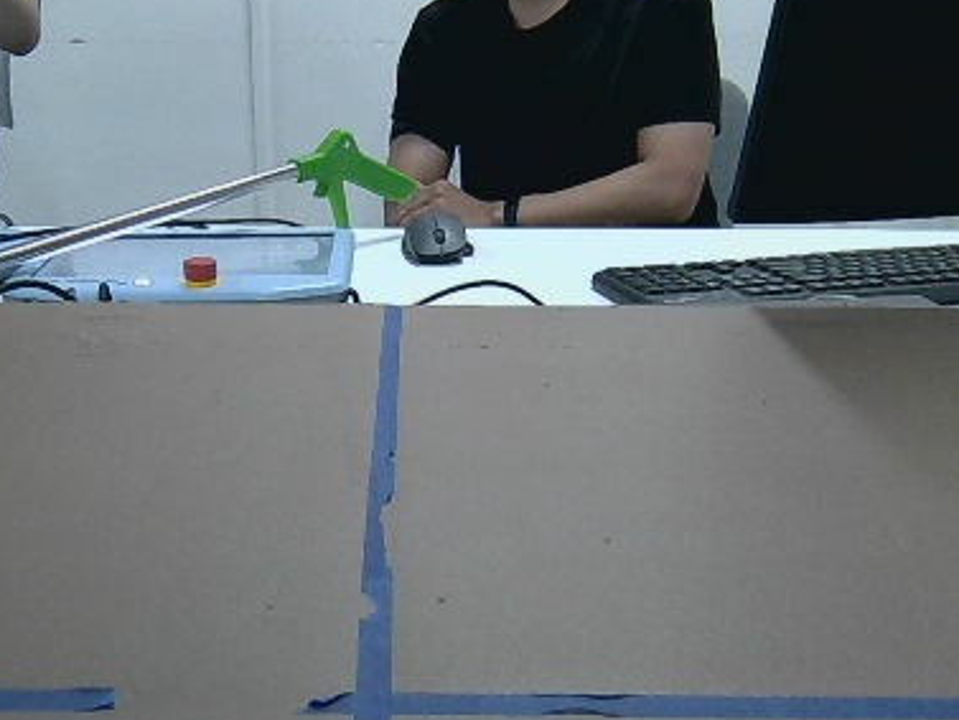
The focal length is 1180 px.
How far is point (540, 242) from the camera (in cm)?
127.0
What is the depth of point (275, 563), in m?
0.40
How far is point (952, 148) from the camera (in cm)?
73.7
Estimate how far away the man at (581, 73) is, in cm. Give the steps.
True span ≈ 45.2 cm
Edge pixels: (398, 73), (718, 73)
Span in the image = 718 - 398 = 320 px
Distance = focal length * true span / span in the image = 1180 * 45.2 / 320 = 166.7 cm
